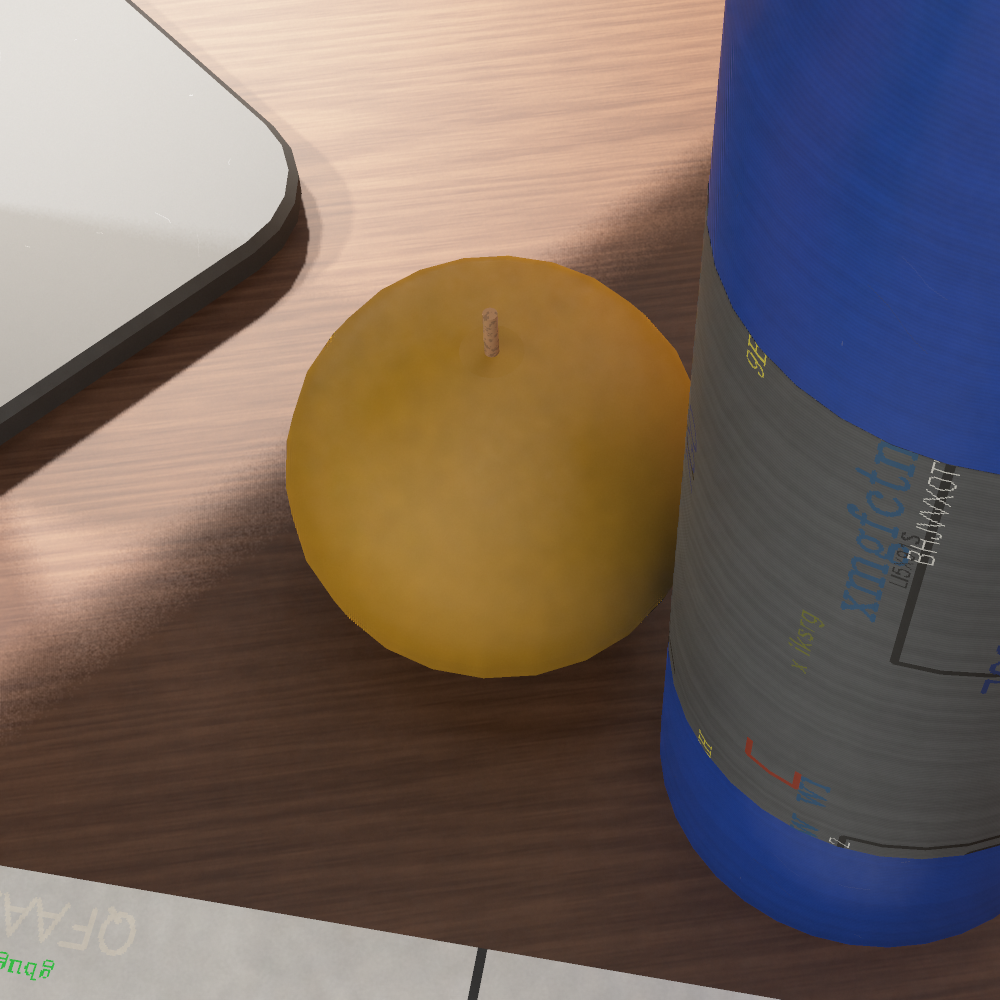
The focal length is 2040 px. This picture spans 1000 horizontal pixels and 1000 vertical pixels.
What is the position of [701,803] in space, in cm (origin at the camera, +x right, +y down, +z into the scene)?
(3.4, 5.2, 34.9)

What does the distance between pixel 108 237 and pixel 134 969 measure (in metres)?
0.16

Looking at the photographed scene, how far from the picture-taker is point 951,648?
0.864ft

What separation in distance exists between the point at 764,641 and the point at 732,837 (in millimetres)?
69

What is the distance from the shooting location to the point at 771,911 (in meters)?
0.36

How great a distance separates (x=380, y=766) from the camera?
0.38 metres

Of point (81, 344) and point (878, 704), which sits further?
point (81, 344)

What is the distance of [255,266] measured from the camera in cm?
43.6

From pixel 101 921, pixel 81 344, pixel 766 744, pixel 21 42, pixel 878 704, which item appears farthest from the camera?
pixel 21 42

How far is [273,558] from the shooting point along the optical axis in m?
0.40

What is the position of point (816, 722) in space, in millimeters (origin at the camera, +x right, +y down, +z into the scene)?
(45, 32, 293)

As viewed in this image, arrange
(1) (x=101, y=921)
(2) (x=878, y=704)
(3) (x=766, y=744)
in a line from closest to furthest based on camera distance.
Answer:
(2) (x=878, y=704) → (3) (x=766, y=744) → (1) (x=101, y=921)

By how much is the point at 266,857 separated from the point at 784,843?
0.314 ft

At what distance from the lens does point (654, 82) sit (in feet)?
1.53

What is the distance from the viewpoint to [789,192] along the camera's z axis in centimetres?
21.5

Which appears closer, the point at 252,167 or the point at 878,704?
the point at 878,704

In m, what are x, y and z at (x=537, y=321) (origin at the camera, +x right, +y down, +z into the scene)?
(0.006, -0.030, 0.344)

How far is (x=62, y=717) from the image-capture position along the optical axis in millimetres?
384

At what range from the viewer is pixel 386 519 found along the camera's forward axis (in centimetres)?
33.7

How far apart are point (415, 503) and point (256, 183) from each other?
132 mm

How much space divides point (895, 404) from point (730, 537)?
5.5 centimetres

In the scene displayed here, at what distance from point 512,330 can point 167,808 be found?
11.0 centimetres
